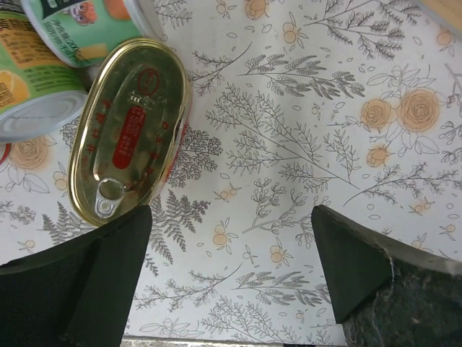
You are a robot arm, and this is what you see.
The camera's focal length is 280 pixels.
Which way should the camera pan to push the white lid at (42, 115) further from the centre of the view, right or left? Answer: right
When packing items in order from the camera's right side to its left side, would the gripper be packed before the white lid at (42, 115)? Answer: yes
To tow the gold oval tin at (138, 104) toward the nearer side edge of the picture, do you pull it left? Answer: yes
